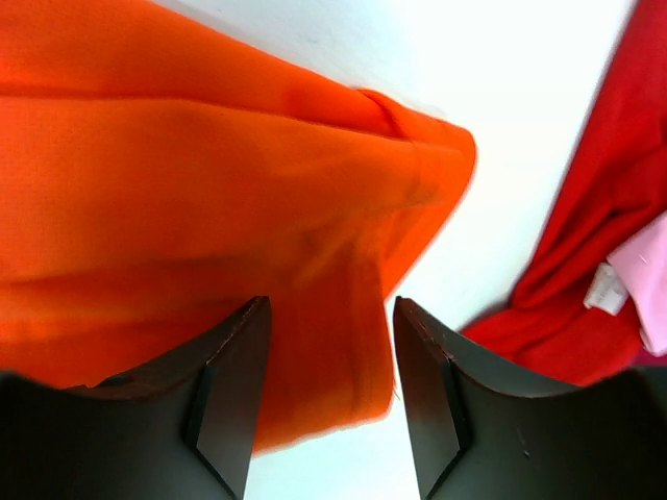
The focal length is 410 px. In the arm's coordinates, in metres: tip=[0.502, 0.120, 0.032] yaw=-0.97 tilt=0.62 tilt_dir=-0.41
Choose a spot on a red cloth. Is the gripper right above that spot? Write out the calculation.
Red cloth: at (615, 188)
Spot straight below the gripper: (322, 297)
Offset right in the picture ≈ 0.186 m
Offset up in the picture ≈ 0.004 m
Picture right, in the arm's axes = (cos(yaw), sin(yaw)) = (cos(-0.97), sin(-0.97)) = (0.565, -0.825)
Picture up, in the arm's axes = (-sin(yaw), cos(yaw)) = (0.825, 0.565)
Move = offset right × picture right + offset up × picture up = 0.186 × (0.565, -0.825) + 0.004 × (0.825, 0.565) = (0.108, -0.151) m
New position = tip + move = (0.502, 0.120) + (0.108, -0.151) = (0.610, -0.031) m
Distance to move = √(0.108² + (-0.151)²) = 0.186 m
Lined up (within 0.02 m)? 0.186 ≥ 0.02, so no
